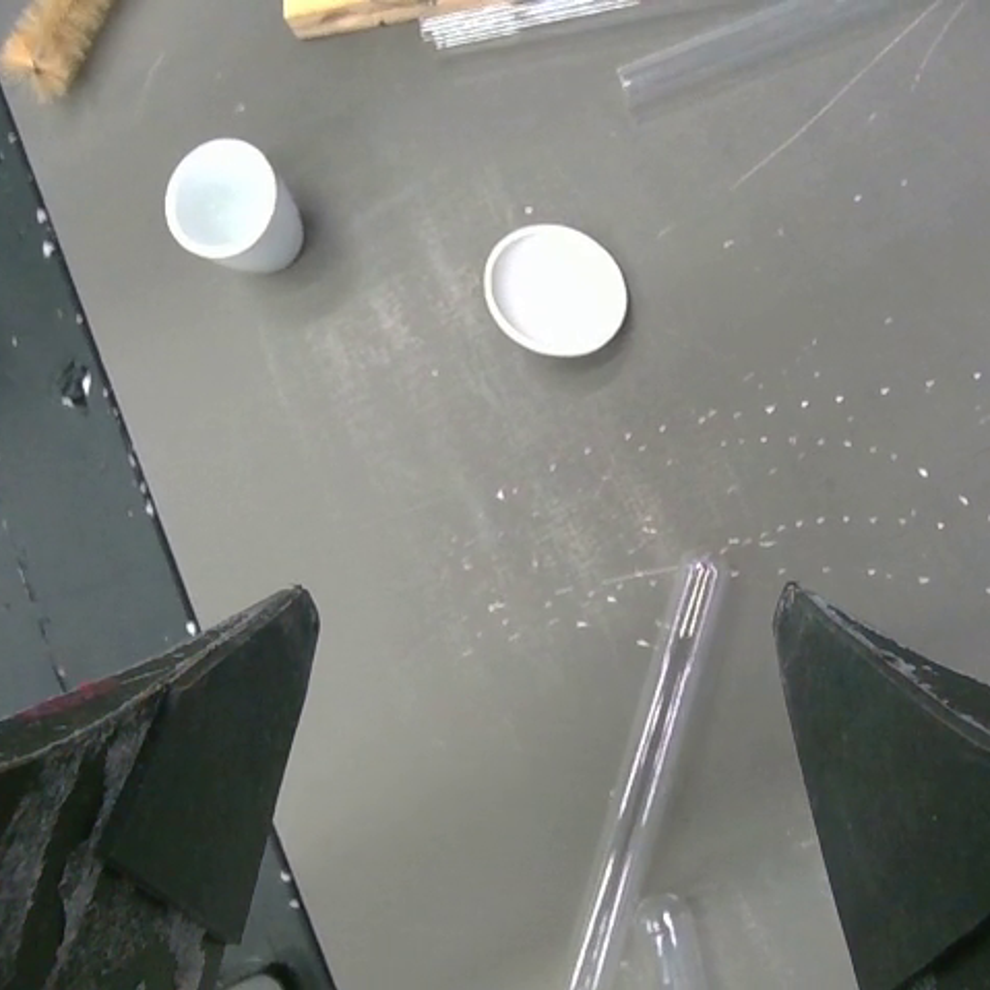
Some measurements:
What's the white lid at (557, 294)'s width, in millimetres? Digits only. 52
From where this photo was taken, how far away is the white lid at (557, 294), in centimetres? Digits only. 29.8
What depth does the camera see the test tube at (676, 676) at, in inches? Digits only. 11.1
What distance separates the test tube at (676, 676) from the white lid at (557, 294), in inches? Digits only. 5.7
